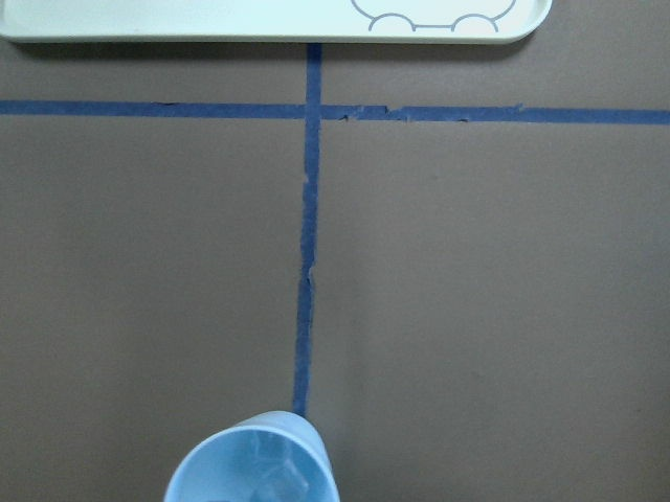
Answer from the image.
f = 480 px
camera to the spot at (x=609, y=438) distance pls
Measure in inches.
11.5 in
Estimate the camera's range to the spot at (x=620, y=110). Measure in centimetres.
31.5 cm
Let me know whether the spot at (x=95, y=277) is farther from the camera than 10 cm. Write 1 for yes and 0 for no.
1
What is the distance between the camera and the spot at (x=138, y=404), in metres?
0.296 m
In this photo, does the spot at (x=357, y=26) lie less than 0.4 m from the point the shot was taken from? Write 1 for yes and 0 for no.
1
